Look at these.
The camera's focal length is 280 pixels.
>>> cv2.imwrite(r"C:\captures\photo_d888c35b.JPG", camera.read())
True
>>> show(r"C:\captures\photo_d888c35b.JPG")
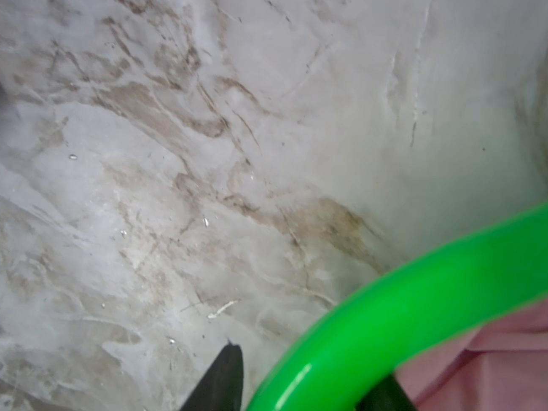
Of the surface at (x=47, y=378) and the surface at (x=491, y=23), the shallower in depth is the surface at (x=491, y=23).
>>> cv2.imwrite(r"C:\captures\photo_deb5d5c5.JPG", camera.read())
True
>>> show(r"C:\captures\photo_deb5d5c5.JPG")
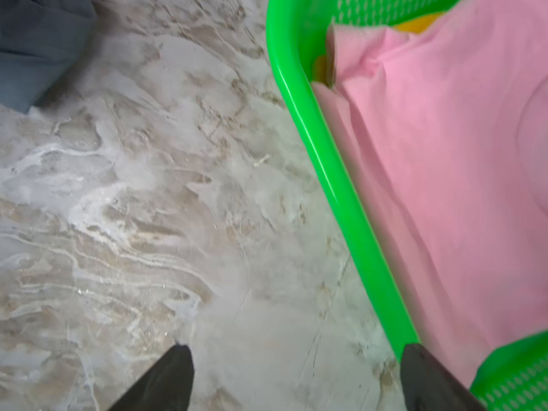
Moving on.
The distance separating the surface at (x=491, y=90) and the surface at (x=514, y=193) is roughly 7 cm.
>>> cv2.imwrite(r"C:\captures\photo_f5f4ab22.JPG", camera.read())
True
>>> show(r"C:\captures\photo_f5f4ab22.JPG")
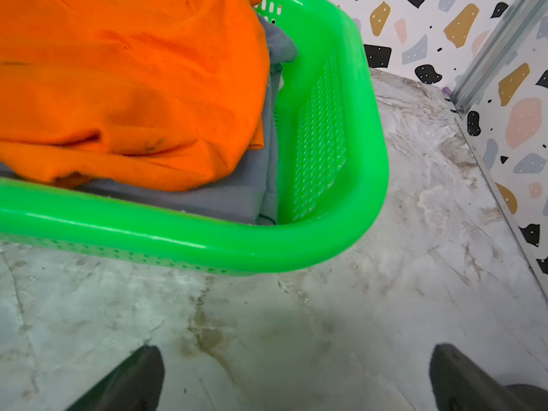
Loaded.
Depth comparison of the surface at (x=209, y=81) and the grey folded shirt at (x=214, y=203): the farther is the surface at (x=209, y=81).
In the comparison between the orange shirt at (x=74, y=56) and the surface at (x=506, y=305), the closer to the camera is the orange shirt at (x=74, y=56).
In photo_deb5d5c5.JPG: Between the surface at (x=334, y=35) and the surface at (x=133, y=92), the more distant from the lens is the surface at (x=133, y=92).
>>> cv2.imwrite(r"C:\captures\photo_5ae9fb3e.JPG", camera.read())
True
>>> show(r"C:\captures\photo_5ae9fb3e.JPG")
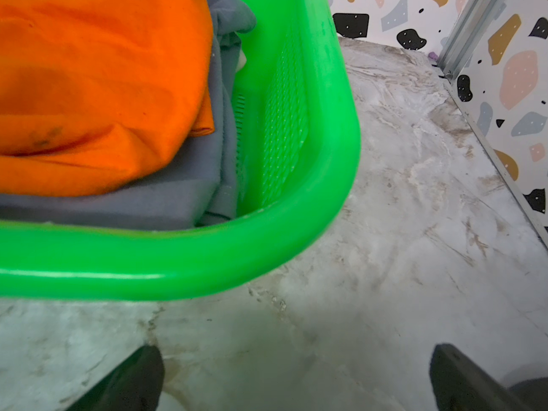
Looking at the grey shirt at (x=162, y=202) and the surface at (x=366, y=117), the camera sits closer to the grey shirt at (x=162, y=202).
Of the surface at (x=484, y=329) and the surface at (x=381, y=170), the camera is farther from the surface at (x=381, y=170).
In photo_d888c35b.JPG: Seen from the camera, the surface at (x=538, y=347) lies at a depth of 14 cm.
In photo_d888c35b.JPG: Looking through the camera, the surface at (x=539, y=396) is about 14 cm away.
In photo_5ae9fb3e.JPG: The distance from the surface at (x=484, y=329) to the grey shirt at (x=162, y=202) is 20 cm.
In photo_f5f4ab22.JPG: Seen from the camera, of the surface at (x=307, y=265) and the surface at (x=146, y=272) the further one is the surface at (x=146, y=272).
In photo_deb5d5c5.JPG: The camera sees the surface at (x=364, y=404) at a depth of 25 cm.
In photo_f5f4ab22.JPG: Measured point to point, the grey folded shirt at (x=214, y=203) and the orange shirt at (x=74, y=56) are 12 cm apart.
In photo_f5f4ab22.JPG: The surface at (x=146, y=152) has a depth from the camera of 14 cm.
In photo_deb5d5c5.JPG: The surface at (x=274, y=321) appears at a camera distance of 25 cm.
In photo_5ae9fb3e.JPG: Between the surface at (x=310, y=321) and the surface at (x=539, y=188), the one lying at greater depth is the surface at (x=539, y=188).
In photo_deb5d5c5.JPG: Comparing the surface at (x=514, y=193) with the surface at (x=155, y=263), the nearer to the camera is the surface at (x=514, y=193).
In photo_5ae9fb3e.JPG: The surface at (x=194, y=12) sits 15 cm from the camera.
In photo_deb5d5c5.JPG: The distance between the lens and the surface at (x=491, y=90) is 19 cm.
